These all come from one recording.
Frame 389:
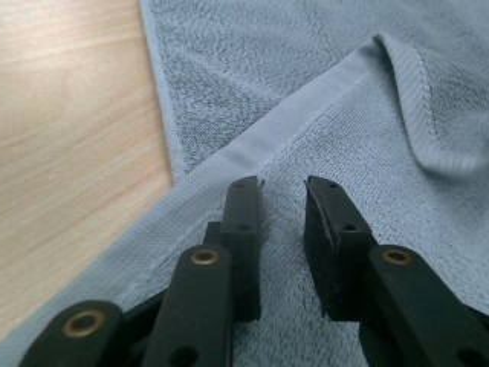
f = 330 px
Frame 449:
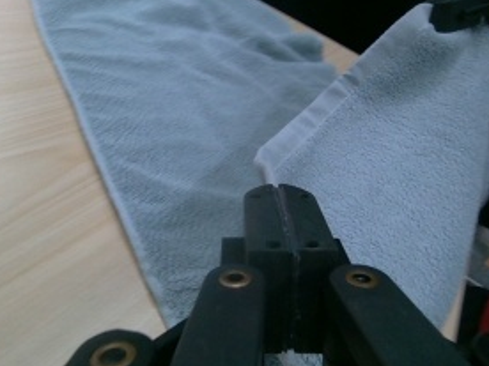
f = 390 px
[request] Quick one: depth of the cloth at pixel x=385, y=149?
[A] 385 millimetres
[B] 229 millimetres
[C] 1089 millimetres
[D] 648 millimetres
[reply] [B]
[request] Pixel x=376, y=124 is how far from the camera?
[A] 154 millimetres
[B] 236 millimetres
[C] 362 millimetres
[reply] [B]
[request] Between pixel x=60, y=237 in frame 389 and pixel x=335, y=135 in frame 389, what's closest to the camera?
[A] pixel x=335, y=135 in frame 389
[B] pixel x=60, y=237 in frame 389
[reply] [B]
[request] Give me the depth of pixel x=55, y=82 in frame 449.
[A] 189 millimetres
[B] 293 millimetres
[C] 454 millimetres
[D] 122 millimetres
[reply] [B]
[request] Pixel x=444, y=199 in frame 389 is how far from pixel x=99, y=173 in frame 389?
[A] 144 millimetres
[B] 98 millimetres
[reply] [A]
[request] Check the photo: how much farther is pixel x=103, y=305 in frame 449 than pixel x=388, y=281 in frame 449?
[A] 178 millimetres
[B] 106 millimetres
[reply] [B]
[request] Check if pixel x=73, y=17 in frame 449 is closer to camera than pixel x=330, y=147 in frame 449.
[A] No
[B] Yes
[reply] [A]
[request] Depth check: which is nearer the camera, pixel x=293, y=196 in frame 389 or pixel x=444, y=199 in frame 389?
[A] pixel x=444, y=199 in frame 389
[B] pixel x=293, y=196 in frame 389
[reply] [B]
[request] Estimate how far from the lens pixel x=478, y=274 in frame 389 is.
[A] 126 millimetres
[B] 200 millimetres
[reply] [A]
